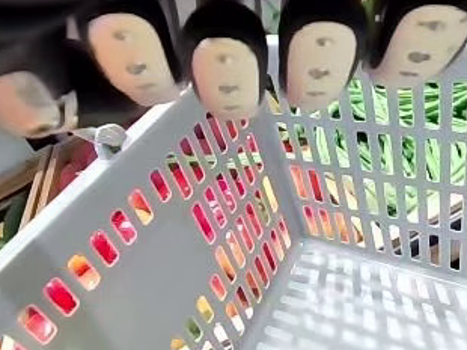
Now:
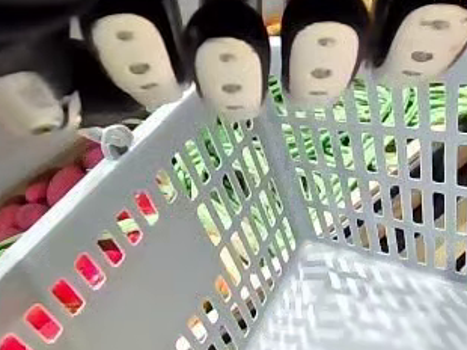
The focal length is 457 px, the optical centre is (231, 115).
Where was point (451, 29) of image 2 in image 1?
on the gripper
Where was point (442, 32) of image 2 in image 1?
on the gripper
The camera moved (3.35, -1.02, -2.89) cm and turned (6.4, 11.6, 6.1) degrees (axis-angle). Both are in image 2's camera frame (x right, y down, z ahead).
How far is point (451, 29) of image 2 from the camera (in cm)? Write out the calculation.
In image 1: it moves with the camera, so can't triangulate
Depth ≈ 8.1 cm
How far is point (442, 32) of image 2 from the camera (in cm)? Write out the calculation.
In image 1: it moves with the camera, so can't triangulate
Depth ≈ 8.1 cm
